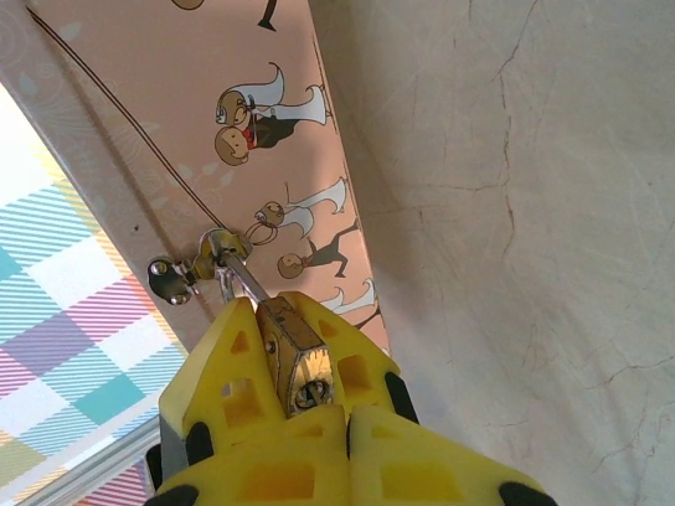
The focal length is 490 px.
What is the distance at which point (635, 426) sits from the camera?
15.5 cm

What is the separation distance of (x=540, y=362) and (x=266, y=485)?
5.56 inches

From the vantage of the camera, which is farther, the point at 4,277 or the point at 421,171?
the point at 4,277

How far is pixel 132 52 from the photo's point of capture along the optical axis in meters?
0.133

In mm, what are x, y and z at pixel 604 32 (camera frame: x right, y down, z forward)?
(54, -45, 98)

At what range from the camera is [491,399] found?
0.240 metres

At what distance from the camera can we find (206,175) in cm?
16.0

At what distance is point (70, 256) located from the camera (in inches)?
24.25

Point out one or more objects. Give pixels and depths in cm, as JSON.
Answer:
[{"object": "padlock", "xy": [302, 347], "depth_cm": 11.3}]

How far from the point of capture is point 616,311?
0.136 metres

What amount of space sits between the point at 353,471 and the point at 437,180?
0.131m

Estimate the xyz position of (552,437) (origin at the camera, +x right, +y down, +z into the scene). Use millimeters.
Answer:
(91, 78, 206)

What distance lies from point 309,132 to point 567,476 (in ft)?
0.606

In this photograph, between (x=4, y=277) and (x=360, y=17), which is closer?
(x=360, y=17)

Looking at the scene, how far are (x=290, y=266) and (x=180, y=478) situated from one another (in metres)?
0.132

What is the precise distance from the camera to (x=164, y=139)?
0.488 feet

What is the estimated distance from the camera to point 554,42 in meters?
0.109

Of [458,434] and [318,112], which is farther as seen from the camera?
[458,434]
